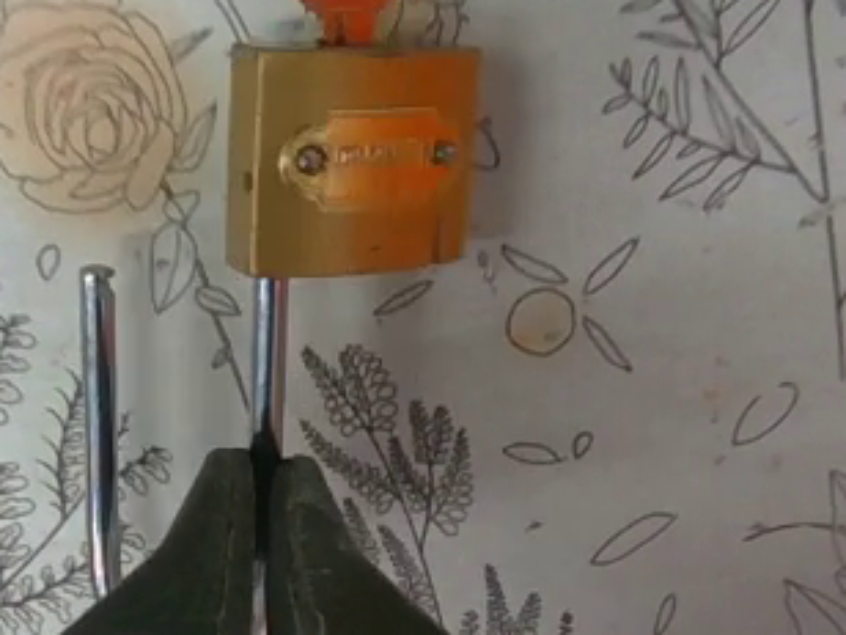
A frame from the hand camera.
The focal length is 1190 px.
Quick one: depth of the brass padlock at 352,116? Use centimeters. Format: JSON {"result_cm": 13.4}
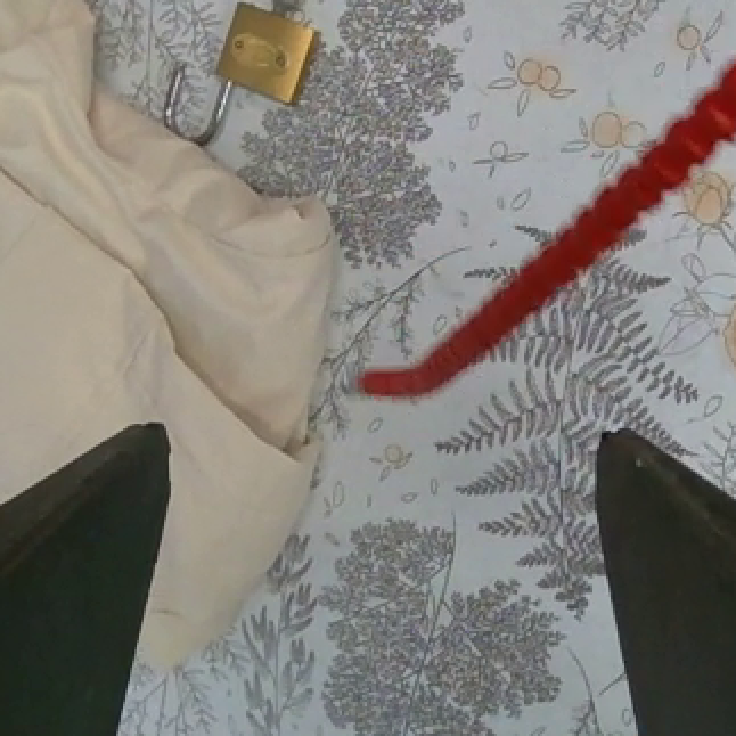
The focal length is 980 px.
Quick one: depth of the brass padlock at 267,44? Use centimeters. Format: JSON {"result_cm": 39.2}
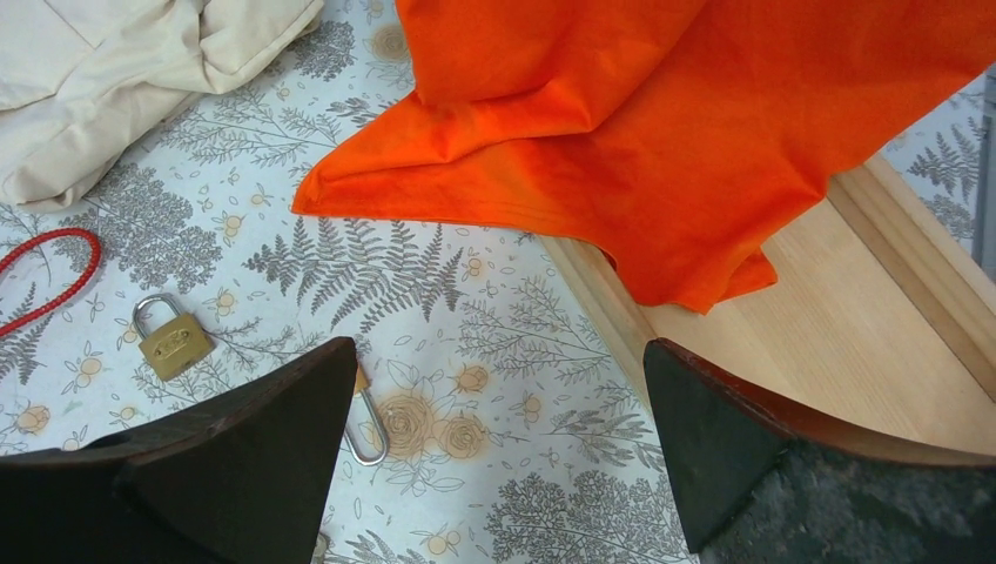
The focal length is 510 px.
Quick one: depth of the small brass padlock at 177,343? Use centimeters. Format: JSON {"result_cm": 33.3}
